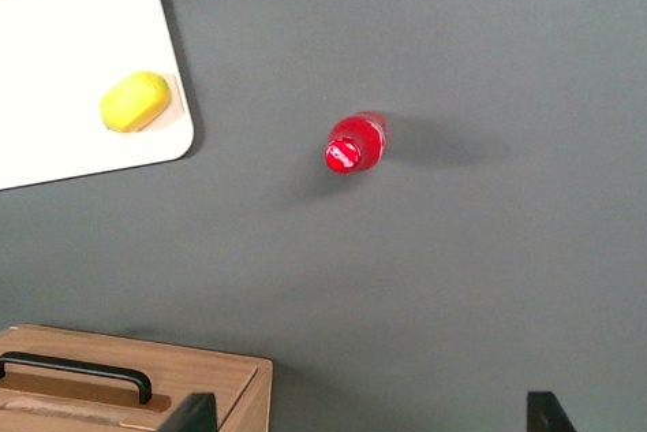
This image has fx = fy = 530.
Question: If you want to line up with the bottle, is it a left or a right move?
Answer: I'd say left.

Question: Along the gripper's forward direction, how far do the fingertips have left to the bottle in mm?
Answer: 287 millimetres from the fingertips.

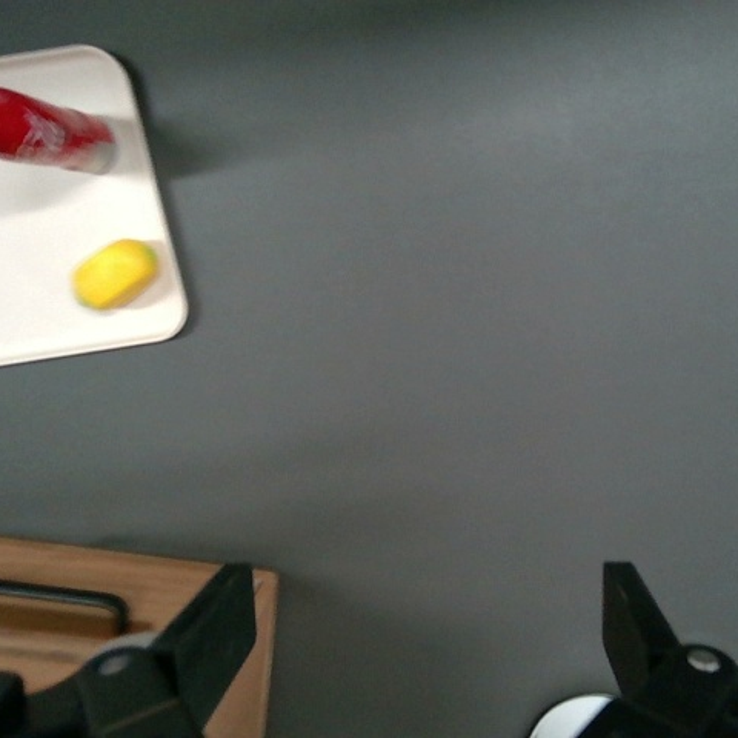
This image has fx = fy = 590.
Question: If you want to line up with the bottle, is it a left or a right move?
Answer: I'd say left.

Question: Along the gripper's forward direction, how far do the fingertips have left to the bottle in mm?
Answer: 267 millimetres from the fingertips.

